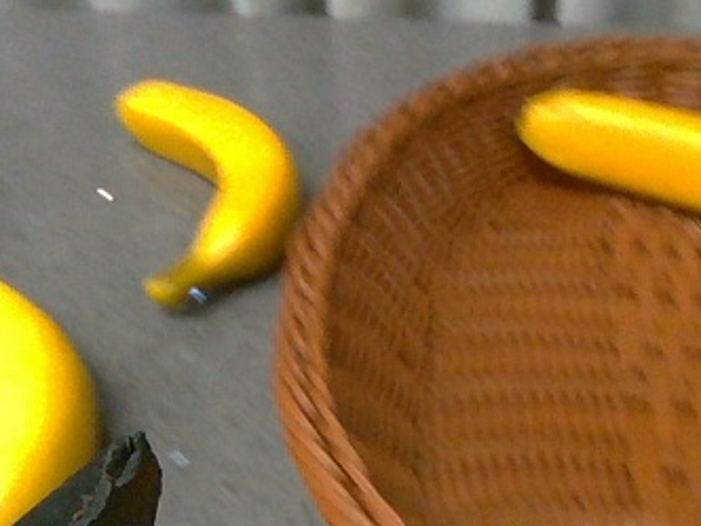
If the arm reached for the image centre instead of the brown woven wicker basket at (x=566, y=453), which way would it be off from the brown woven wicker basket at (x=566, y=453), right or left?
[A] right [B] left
[B]
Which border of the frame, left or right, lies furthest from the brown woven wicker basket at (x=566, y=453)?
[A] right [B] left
[B]
